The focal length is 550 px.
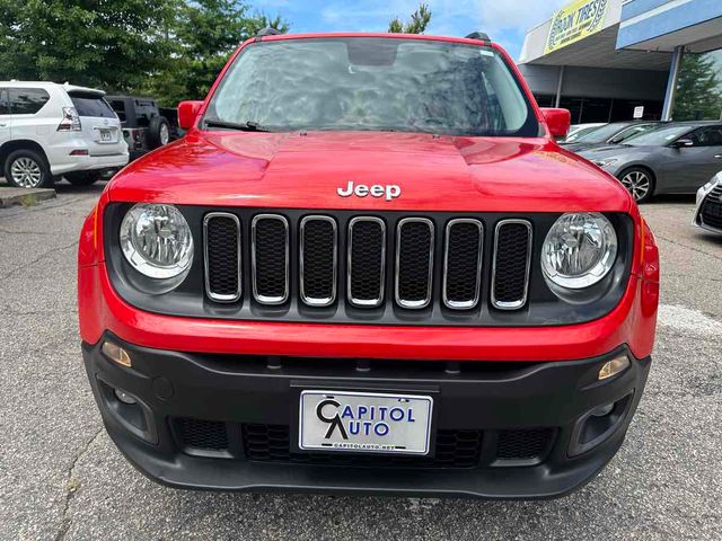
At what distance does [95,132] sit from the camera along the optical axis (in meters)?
9.59

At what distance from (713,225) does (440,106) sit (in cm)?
555

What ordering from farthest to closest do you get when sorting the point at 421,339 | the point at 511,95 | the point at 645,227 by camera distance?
the point at 511,95
the point at 645,227
the point at 421,339

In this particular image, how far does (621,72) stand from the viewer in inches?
1092

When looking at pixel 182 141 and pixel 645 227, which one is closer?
pixel 645 227

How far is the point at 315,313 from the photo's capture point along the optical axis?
1502 mm

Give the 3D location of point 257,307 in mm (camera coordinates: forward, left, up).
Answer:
(1509, 283, -101)

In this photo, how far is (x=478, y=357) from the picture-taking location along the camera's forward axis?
1.44 metres

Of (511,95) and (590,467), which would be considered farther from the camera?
(511,95)

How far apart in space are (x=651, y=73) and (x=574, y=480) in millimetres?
30573

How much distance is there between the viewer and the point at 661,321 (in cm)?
391

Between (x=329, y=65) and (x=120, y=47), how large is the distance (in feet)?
56.1

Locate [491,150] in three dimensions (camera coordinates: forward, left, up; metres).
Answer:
(1.97, -0.47, 0.43)

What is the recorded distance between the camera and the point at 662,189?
9508 mm

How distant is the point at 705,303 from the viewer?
4.41m

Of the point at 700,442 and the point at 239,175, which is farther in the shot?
the point at 700,442

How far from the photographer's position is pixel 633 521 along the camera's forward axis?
6.31ft

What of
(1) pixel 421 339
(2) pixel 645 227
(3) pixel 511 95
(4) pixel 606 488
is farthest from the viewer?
(3) pixel 511 95

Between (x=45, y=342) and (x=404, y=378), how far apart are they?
2763mm

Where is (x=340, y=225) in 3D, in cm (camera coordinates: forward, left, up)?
(146, 6, 12)

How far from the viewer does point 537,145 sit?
2.16 m

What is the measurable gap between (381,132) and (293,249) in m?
0.96

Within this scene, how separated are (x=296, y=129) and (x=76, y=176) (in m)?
10.4
